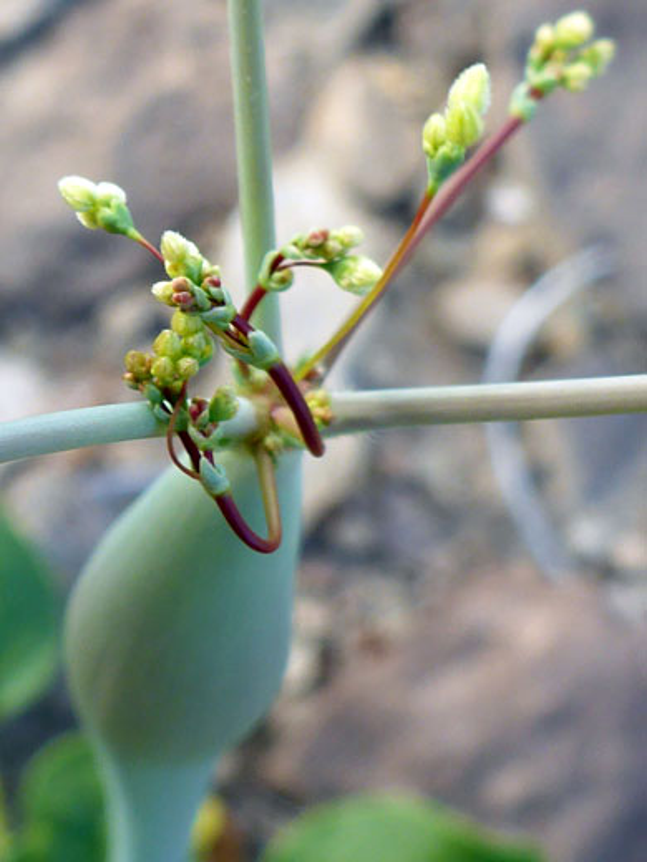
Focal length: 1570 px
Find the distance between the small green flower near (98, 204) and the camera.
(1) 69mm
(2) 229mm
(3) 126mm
(1) 69mm
